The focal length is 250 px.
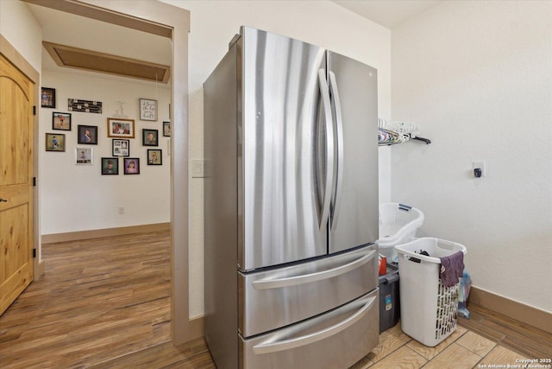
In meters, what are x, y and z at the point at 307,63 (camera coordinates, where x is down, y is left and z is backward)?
(-0.58, -0.15, -1.17)

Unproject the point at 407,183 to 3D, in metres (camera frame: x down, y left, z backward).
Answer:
(-0.01, -1.39, -2.59)

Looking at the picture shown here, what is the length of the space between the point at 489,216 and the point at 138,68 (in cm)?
485

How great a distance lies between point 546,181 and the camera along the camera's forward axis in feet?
5.66

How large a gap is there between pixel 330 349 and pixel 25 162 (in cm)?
314

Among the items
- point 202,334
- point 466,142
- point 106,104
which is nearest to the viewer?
point 202,334

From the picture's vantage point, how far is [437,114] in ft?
7.61

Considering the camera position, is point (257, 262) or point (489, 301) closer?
point (257, 262)

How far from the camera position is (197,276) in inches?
68.6

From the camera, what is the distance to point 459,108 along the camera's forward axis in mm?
2170

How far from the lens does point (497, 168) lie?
1.95 m

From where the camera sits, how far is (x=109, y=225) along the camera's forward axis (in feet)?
14.4

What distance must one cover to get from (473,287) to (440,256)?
1.89 feet

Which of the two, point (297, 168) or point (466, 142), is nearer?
point (297, 168)

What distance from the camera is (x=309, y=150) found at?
1.20m

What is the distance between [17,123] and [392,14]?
12.2 ft

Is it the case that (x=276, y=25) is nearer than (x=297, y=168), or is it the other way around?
(x=297, y=168)

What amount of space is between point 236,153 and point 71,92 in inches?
178

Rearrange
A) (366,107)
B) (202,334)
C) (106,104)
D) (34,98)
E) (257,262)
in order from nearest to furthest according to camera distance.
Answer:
(257,262)
(366,107)
(202,334)
(34,98)
(106,104)

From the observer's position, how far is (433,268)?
1575mm

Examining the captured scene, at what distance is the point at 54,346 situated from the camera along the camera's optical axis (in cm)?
165

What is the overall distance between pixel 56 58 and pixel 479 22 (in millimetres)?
5038

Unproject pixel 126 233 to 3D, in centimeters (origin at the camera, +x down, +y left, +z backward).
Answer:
(90, 274, -451)
